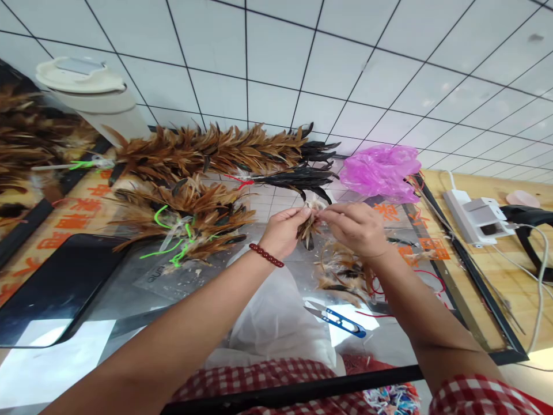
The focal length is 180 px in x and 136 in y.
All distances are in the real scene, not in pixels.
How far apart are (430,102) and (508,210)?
1.444ft

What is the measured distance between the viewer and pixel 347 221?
231 mm

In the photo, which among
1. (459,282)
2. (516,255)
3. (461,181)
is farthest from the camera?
(461,181)

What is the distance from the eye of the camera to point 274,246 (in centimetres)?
26.5

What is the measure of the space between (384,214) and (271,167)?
0.308 metres

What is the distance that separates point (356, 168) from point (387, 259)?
26.5 centimetres

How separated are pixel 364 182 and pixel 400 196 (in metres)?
0.105

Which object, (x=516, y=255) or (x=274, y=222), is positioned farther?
(x=516, y=255)

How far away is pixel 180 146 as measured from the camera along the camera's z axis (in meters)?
0.365

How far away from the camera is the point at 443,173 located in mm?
560

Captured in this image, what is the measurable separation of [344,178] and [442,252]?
321mm

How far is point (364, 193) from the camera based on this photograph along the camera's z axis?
42.3 centimetres

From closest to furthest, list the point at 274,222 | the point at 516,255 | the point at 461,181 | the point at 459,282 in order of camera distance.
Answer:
the point at 274,222
the point at 459,282
the point at 516,255
the point at 461,181

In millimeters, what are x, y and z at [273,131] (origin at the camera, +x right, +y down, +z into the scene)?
(-5, -236, 435)

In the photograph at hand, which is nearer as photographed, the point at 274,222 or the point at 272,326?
the point at 274,222

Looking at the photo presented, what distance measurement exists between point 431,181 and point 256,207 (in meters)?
0.708

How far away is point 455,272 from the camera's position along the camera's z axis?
33.9 cm

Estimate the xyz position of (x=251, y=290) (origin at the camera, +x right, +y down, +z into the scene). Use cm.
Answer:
(-3.2, 14.7, 25.0)

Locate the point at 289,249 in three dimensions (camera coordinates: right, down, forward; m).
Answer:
(0.022, 0.087, 0.284)

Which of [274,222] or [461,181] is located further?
[461,181]

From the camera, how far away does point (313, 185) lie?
1.284 ft

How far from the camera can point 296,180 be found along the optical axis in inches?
14.41

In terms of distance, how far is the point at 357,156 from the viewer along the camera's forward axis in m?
0.442
